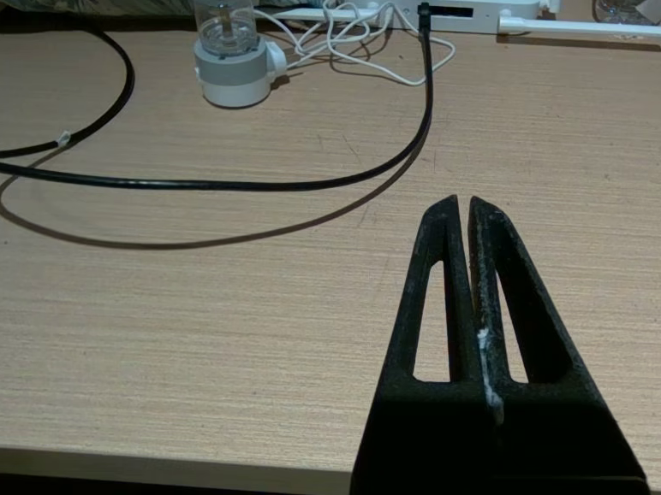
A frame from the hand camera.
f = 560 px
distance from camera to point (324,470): 0.294 m.
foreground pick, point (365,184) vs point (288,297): Point (288,297).
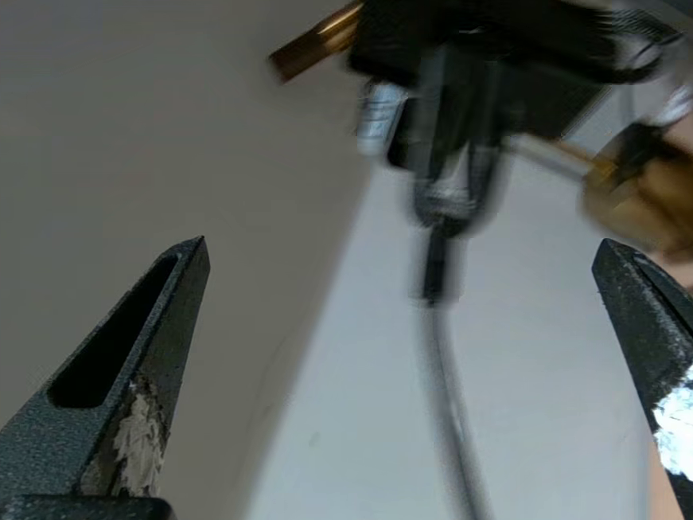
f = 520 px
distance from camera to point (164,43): 0.548 m.
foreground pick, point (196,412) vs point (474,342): Point (196,412).
